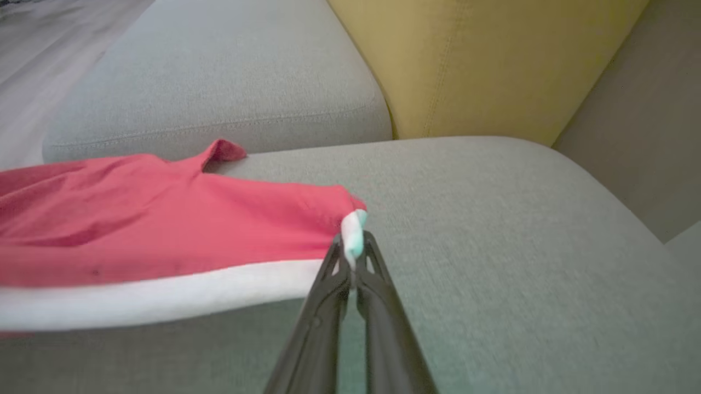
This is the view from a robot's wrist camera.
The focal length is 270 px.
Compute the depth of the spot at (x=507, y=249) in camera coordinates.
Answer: 210 mm
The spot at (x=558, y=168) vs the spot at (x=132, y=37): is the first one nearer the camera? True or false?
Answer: true
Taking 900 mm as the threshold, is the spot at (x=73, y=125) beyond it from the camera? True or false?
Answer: false
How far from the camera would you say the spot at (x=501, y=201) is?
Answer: 247 mm
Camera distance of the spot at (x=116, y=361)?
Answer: 148 mm
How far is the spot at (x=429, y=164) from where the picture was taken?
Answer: 285 mm
